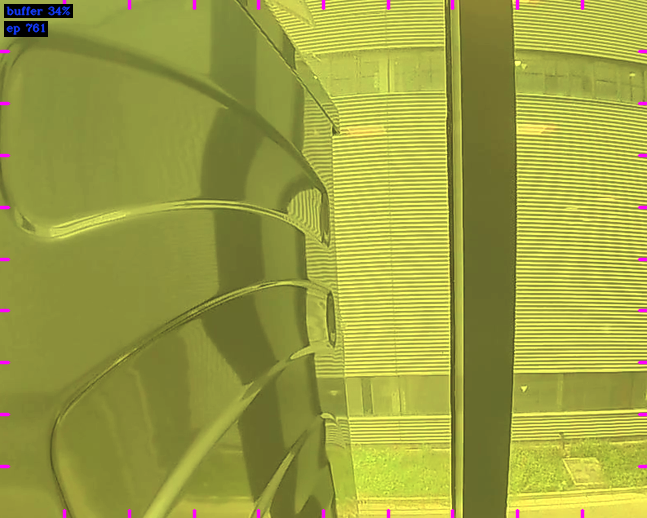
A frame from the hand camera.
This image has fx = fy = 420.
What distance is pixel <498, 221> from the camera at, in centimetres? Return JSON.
{"estimate_cm": 49.7}
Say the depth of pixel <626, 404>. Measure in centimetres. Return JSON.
{"estimate_cm": 57.4}
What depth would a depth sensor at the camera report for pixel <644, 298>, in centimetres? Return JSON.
{"estimate_cm": 57.1}
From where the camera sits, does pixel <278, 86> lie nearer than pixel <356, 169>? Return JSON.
{"estimate": true}
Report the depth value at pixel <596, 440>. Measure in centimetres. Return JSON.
{"estimate_cm": 58.5}
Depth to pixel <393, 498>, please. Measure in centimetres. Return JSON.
{"estimate_cm": 66.2}
